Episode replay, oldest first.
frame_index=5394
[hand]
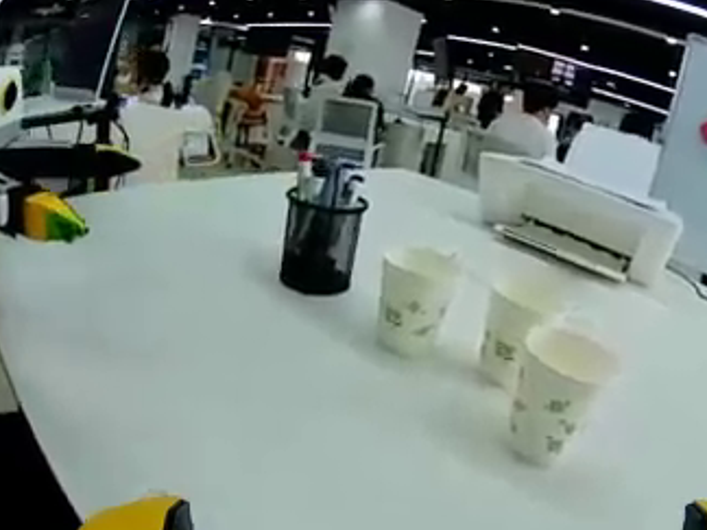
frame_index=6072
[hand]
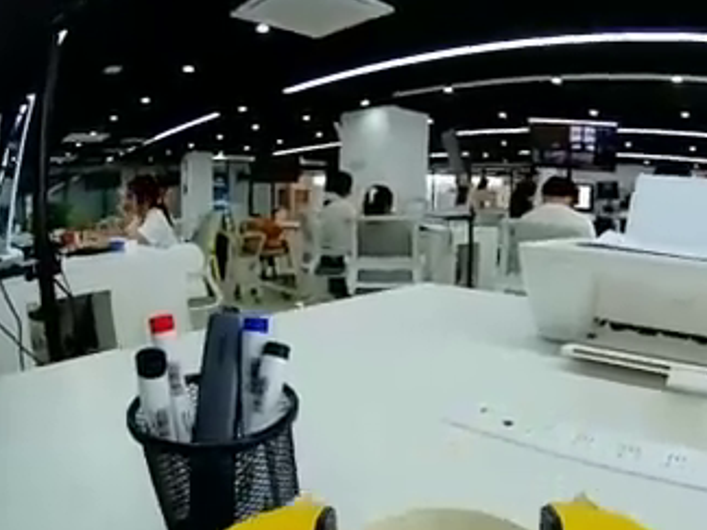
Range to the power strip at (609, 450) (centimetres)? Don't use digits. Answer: Thirty-one centimetres.
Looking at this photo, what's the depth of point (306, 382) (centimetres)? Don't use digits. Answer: Fifty centimetres.
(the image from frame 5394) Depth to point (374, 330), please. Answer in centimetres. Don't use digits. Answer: Forty-four centimetres.
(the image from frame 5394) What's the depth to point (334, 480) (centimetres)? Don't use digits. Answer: Twenty-six centimetres.
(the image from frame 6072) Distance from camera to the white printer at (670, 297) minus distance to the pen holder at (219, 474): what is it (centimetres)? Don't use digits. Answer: Thirty-one centimetres.
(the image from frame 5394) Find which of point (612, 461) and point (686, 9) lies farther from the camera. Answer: Point (686, 9).
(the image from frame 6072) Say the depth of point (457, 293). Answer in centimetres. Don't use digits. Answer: One hundred four centimetres.
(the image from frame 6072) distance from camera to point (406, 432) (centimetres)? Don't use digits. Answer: Thirty-eight centimetres.
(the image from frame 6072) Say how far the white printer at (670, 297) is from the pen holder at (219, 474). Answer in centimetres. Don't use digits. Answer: Fifty-seven centimetres.
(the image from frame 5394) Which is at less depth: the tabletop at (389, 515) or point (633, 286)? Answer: The tabletop at (389, 515).
